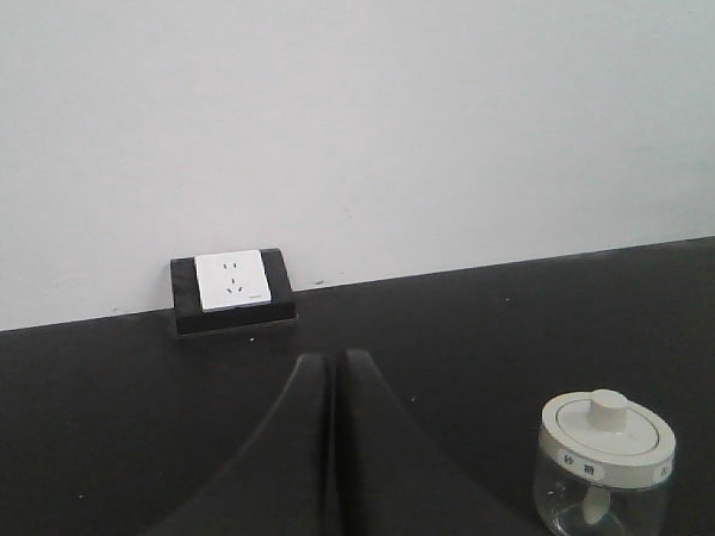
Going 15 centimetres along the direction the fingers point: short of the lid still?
yes
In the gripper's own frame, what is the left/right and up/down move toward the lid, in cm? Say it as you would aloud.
right by seventeen centimetres and down by eighteen centimetres
